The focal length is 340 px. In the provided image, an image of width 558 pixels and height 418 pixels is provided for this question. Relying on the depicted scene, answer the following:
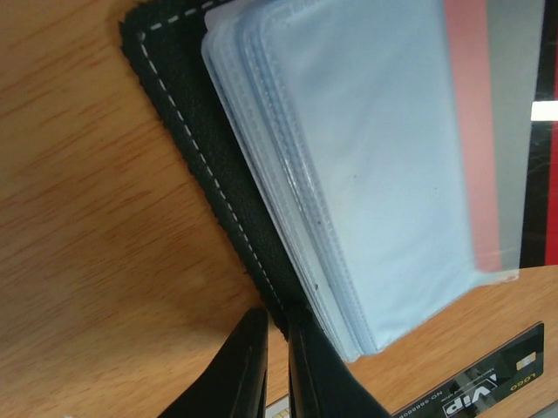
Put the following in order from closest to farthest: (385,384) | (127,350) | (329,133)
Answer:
1. (329,133)
2. (127,350)
3. (385,384)

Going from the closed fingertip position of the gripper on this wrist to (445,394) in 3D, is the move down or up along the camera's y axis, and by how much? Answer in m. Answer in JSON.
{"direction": "down", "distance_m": 0.053}

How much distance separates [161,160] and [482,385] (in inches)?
7.20

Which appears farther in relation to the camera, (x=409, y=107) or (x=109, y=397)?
(x=109, y=397)

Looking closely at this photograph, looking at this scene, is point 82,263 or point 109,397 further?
point 109,397

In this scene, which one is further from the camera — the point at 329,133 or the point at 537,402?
the point at 537,402

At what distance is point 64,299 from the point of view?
0.07 meters

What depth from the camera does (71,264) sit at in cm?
7.1

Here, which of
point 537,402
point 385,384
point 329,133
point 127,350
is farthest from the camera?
point 537,402

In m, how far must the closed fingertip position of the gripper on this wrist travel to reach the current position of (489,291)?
0.09

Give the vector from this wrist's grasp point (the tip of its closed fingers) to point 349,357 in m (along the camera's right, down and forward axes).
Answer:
(0.021, 0.010, 0.003)

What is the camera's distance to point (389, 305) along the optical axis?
0.301 ft

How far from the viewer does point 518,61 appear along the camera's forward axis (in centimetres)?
6.6

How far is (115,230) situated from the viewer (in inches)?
2.78

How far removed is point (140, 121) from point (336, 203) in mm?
41

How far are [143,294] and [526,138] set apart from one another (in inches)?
3.72

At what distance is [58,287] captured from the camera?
0.07 meters

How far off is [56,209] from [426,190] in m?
0.08

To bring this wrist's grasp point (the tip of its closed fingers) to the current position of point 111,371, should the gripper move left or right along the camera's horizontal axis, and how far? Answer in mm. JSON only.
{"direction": "left", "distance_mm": 44}

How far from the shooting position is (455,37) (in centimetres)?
6.3

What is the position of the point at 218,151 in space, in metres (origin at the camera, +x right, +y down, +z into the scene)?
(-0.011, -0.010, 0.065)

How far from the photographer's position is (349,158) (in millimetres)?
66

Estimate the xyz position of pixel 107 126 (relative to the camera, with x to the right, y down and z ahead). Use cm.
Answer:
(-3.0, -1.4, 6.1)

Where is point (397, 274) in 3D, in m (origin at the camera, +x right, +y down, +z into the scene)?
(0.031, 0.017, 0.087)

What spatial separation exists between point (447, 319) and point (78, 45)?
5.43 inches

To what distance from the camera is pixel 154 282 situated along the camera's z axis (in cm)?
7.9
